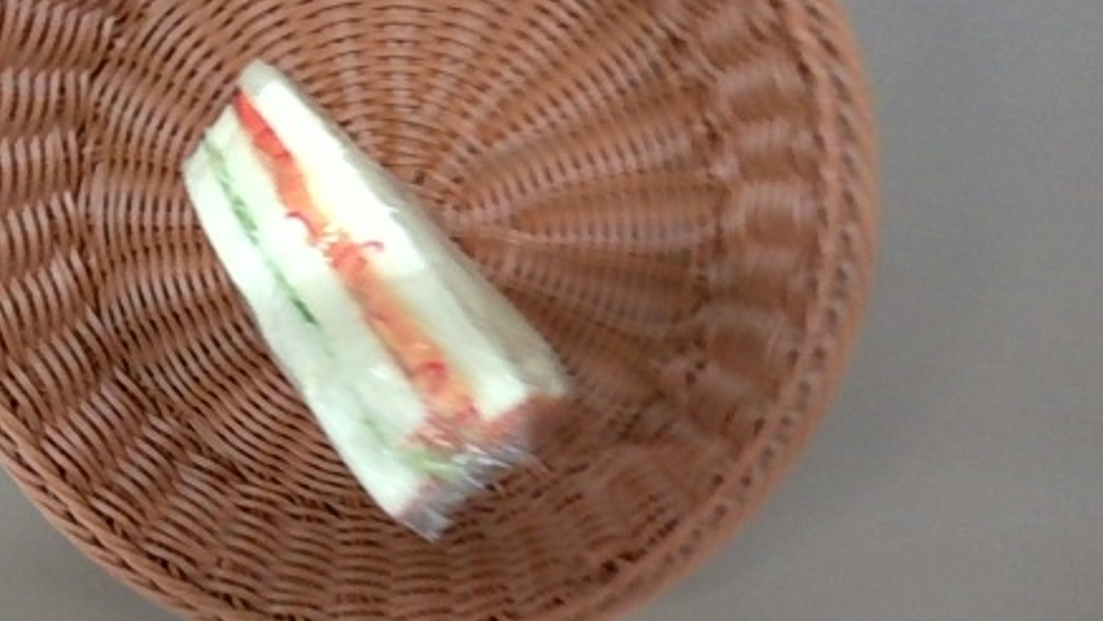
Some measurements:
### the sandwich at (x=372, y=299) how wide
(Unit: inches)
2.2

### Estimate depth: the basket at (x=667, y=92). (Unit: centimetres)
32.2

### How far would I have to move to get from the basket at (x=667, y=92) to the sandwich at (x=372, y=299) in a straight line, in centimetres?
13.7

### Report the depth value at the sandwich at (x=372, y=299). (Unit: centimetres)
25.3

